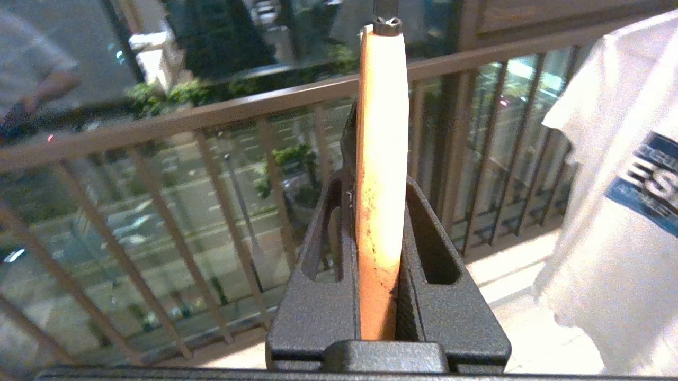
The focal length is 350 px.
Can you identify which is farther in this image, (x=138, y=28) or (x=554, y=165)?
(x=554, y=165)

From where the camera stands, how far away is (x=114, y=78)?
64.0cm

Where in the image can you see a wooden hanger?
(378,159)

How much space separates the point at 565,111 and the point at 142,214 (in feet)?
2.975

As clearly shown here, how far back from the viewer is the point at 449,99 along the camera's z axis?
897 millimetres

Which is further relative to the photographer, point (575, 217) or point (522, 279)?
point (522, 279)

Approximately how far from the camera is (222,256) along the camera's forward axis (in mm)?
890

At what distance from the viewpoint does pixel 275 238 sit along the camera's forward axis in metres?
0.923

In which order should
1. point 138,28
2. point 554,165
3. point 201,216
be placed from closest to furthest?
1. point 138,28
2. point 201,216
3. point 554,165

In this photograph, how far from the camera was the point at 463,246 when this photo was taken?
1280mm

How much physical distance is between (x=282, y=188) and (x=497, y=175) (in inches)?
29.23

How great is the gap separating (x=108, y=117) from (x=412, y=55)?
0.685 meters

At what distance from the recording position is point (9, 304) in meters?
0.737

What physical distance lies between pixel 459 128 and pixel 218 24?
2.123ft

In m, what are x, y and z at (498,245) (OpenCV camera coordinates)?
(0.621, 0.206, 1.360)

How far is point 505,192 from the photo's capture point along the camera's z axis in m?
1.197

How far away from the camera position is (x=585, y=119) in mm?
661

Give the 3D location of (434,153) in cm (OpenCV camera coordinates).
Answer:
(27.1, -11.8, 100.4)
